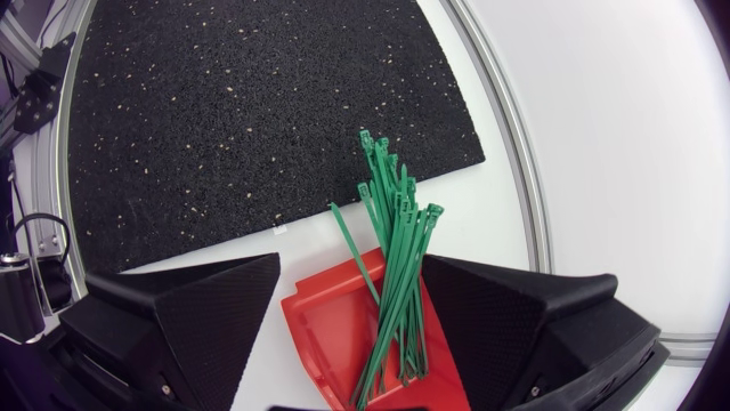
farther from camera: point (375, 24) than point (180, 62)? (yes/no)

Yes

Distance, point (245, 250) to point (389, 234), in millimetres?

156 millimeters

What distance separates point (315, 185) from the camera, in millimetres?

281 millimeters

the depth at point (245, 250), in millimetres?

261 millimeters

How far off is point (193, 217) from whoever took this picture, in millimetres?

236 millimeters

How far is it from point (315, 185) over to point (314, 32), in millimetres?

208 millimeters

